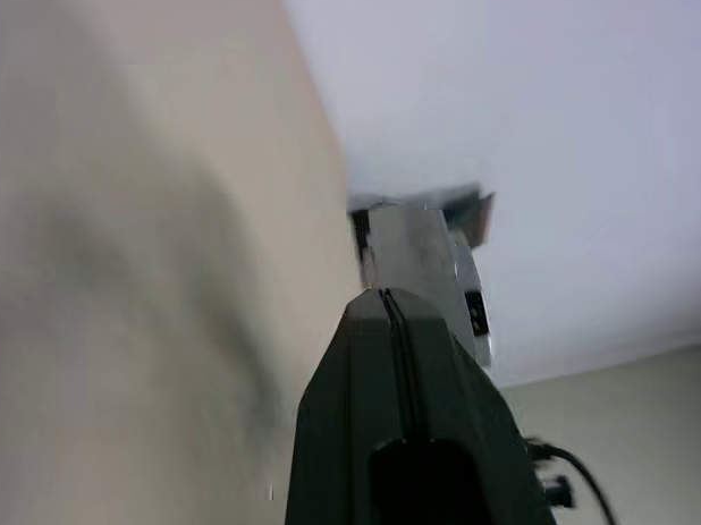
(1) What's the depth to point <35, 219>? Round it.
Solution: 10cm.
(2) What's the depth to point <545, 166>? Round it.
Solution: 83cm.
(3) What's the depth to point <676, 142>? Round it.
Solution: 82cm.
